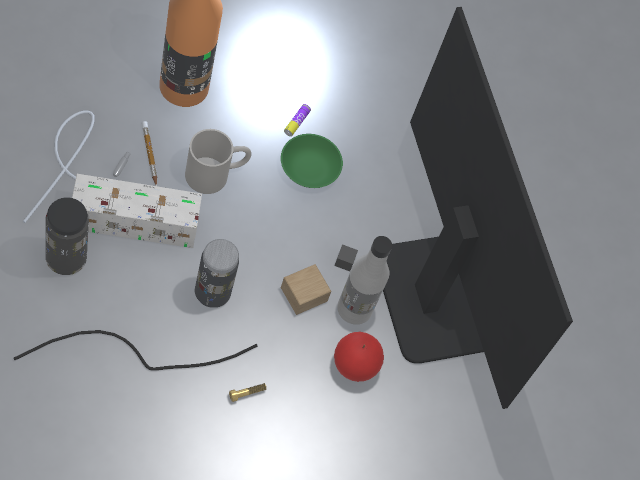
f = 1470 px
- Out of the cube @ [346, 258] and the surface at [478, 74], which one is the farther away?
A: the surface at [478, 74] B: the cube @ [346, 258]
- B: the cube @ [346, 258]
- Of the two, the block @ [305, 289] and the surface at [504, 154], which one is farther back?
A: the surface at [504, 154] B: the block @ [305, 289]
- B: the block @ [305, 289]
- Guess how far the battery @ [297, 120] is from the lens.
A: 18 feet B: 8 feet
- B: 8 feet
